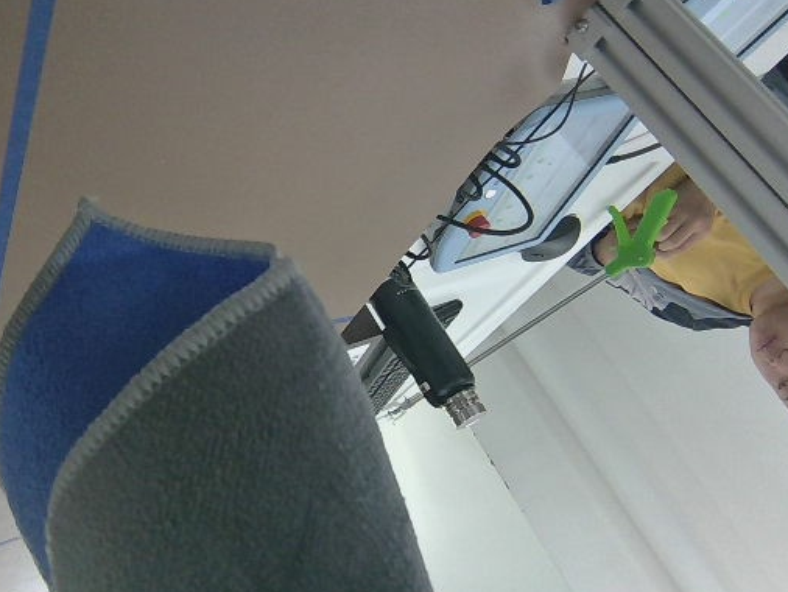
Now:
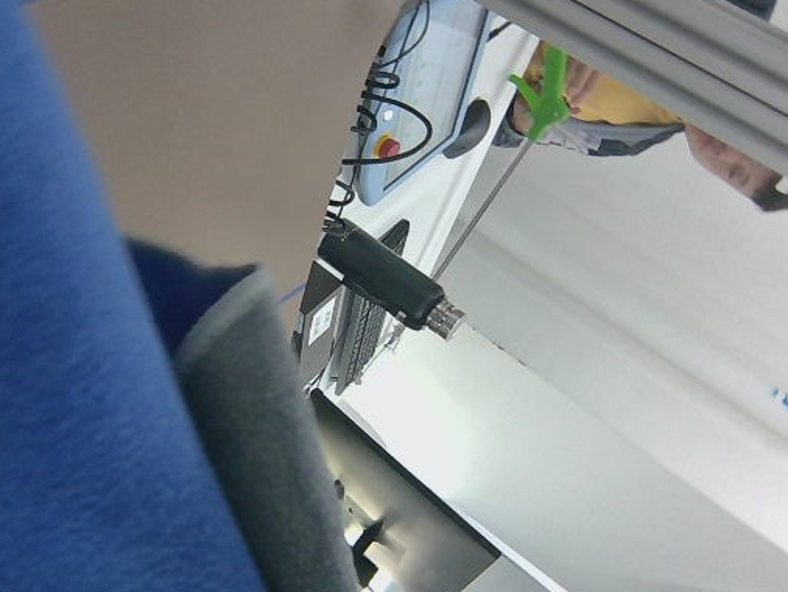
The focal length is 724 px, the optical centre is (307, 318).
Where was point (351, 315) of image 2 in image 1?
[372, 369]
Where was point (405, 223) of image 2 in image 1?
[458, 304]
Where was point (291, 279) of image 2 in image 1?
[342, 308]
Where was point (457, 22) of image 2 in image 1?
[588, 135]
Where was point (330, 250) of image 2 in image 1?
[384, 298]
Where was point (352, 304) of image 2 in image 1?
[378, 360]
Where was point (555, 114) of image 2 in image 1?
[639, 258]
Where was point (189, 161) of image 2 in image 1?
[308, 148]
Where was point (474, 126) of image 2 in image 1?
[560, 239]
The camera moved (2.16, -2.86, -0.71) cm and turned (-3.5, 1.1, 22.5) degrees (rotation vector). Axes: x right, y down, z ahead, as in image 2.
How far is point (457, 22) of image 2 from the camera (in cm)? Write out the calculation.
Match in image 1: (588, 135)
Lens distortion: small
Without the rotation = (588, 135) rotated by (3.5, -1.1, -22.5) degrees = (477, -4)
Disparity in y = -4 - 22 = -26 px
Pixels from centre = -4 - 318 = -322 px
Depth = (focal length * move down - pixels from centre * move ahead) / disparity = (724 * (-2.86) - (-322) * (-0.71)) / (-26) = (-2070.64 - 228.62) / (-26) = -2299.26 / (-26) = 88.4 cm
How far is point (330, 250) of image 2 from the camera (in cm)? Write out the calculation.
Match in image 1: (384, 298)
Lens distortion: small
Without the rotation = (384, 298) rotated by (3.5, -1.1, -22.5) degrees = (349, 229)
Disparity in y = 229 - 250 = -21 px
Pixels from centre = 229 - 318 = -89 px
Depth = (focal length * move down - pixels from centre * move ahead) / disparity = (724 * (-2.86) - (-89) * (-0.71)) / (-21) = (-2070.64 - 63.19) / (-21) = -2133.83 / (-21) = 101.6 cm
